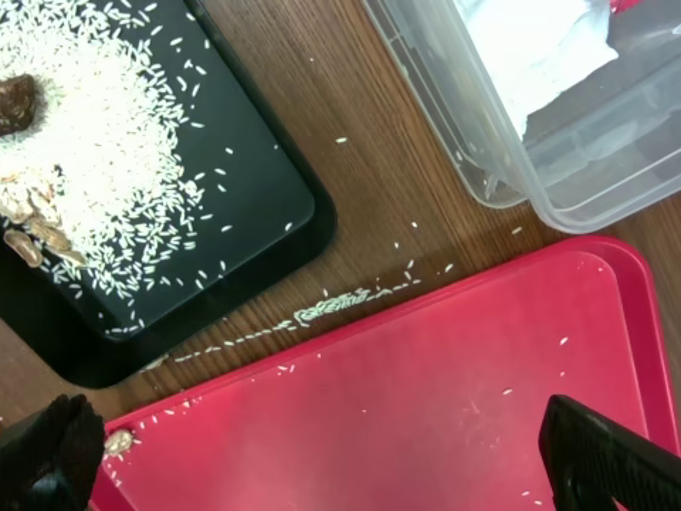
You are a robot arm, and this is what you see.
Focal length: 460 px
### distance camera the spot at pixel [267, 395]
12.4 inches

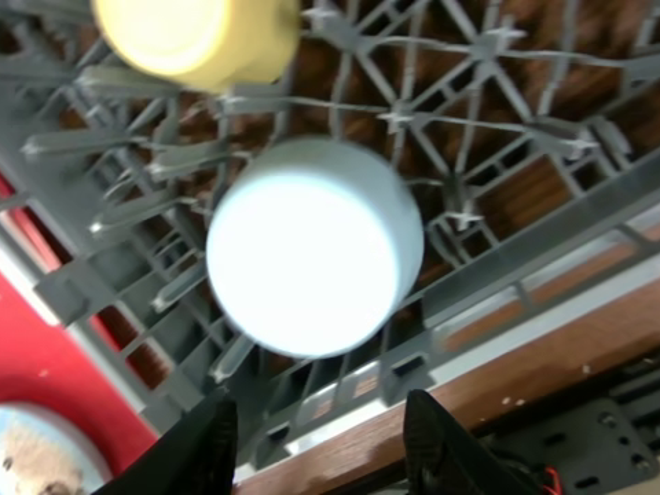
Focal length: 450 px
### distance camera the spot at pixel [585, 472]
11.5 inches

